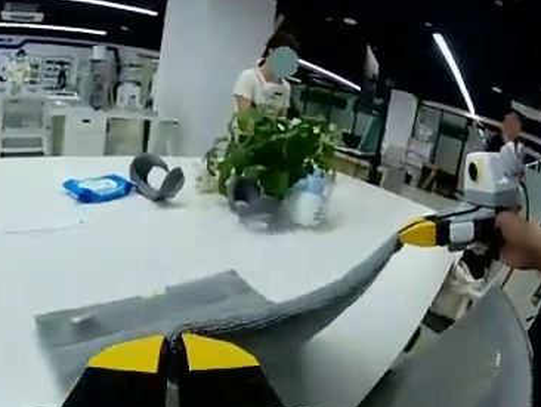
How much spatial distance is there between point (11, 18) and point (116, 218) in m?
6.600

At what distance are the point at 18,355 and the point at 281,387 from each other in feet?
1.013

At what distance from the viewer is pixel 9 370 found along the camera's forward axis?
207 mm

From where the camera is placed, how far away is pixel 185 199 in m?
0.871

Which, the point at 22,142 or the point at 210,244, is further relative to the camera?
the point at 22,142

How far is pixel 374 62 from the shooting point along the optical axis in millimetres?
1978

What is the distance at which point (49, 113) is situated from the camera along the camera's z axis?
2.196 metres

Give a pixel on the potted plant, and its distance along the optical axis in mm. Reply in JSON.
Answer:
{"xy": [277, 147], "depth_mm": 832}

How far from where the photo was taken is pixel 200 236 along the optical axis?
0.669 m

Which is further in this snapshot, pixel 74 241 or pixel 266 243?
pixel 266 243

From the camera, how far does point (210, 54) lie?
3220mm

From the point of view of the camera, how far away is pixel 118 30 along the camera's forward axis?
5.219 m

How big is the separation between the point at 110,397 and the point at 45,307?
0.376 metres

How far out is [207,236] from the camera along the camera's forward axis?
2.230 feet

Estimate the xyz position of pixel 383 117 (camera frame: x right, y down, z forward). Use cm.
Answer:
(83.2, -57.9, 206.8)

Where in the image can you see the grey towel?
(195,307)

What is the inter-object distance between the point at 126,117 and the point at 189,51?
1205mm

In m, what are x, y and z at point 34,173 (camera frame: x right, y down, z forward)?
(-0.703, -0.088, 0.746)
